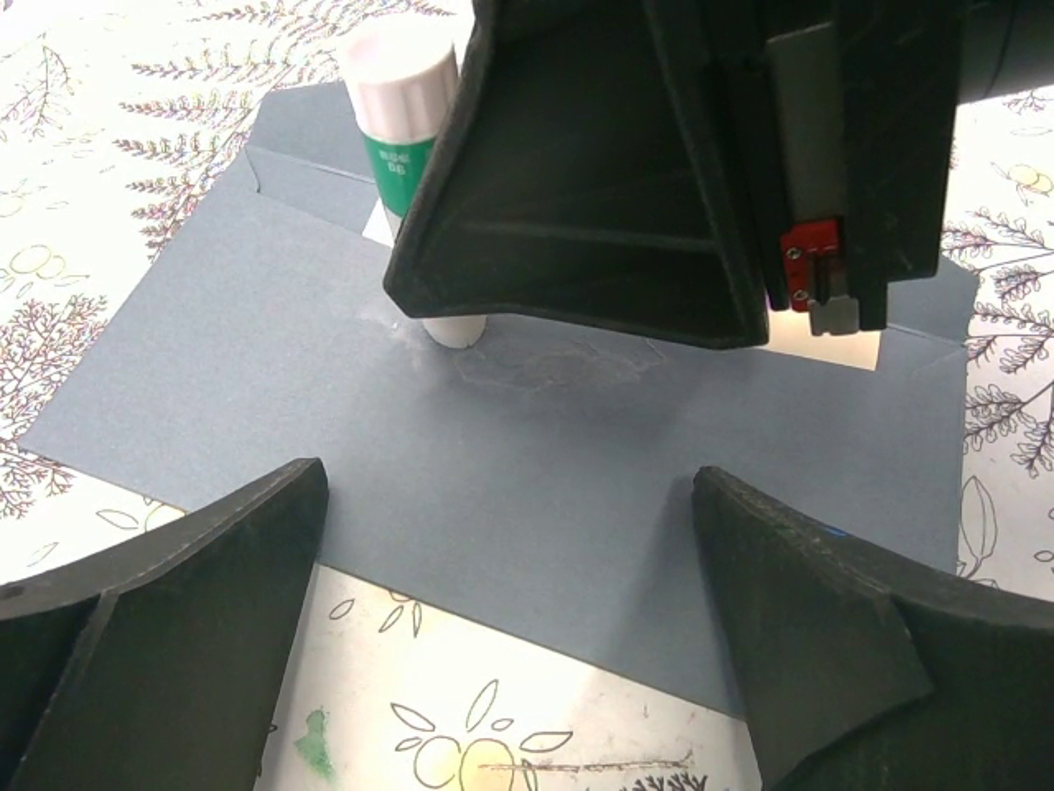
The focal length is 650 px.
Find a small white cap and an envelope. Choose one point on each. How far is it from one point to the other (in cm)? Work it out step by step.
Small white cap: pixel (397, 61), depth: about 10.6 cm
Envelope: pixel (511, 473), depth: about 15.4 cm
Offset across the image: about 7.6 cm
Depth offset = 15.4 - 10.6 = 4.8 cm
Total distance = sqrt(offset across the image^2 + depth offset^2) = sqrt(7.6^2 + 4.8^2) = 9.0 cm
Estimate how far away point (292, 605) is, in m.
0.126
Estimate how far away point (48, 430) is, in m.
0.159
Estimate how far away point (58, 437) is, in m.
0.158
